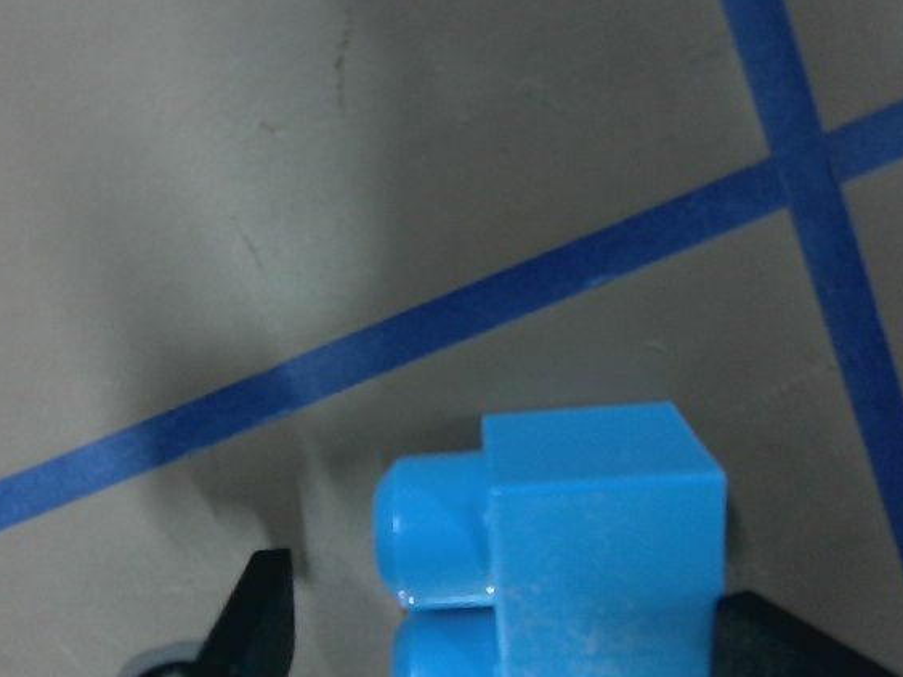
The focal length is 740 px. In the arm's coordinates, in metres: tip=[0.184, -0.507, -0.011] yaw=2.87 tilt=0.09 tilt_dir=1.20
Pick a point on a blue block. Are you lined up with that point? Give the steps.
Blue block: pixel (566, 544)
Going straight down, the gripper lands at: (509, 561)
Error right in the picture ≈ 0.008 m
Error up in the picture ≈ 0.024 m
Picture right, in the arm's axes = (cos(yaw), sin(yaw)) = (cos(2.87), sin(2.87)) = (-0.963, 0.268)
Picture up, in the arm's axes = (-sin(yaw), cos(yaw)) = (-0.268, -0.963)
Move = error right × picture right + error up × picture up = 0.008 × (-0.963, 0.268) + 0.024 × (-0.268, -0.963) = (-0.014, -0.021) m
Target = tip + move = (0.184, -0.507) + (-0.014, -0.021) = (0.170, -0.528) m
Distance to move = √((-0.014)² + (-0.021)²) = 0.025 m
Lined up (within 0.02 m)? 0.025 ≥ 0.02, so no
